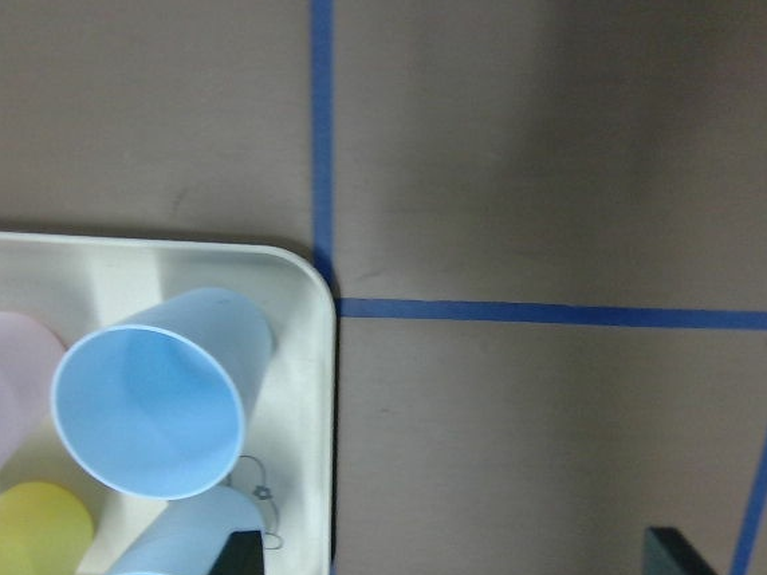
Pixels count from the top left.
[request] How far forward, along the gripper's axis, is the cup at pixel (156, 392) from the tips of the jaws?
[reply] 12.8 cm
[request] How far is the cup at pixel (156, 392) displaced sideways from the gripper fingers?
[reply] 12.9 cm left
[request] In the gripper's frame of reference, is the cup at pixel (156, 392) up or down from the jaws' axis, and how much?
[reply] 0.8 cm up
